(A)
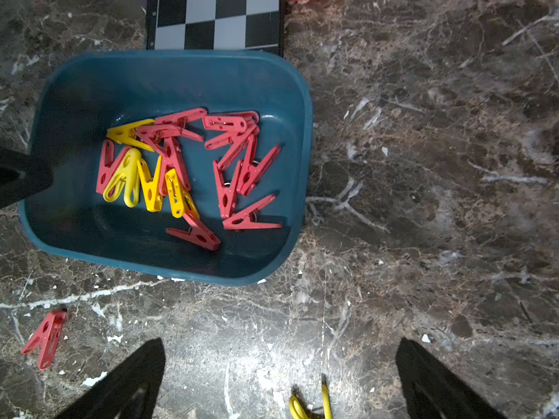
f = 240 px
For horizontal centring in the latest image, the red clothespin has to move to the right.
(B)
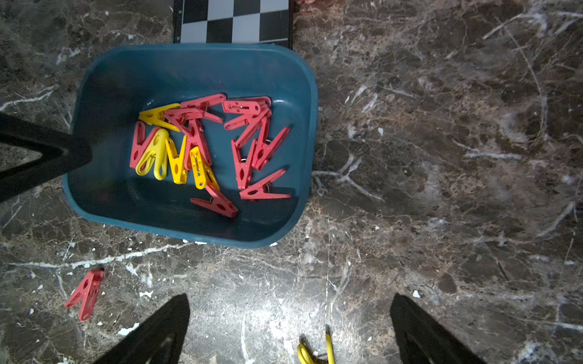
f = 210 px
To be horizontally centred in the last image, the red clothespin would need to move right.
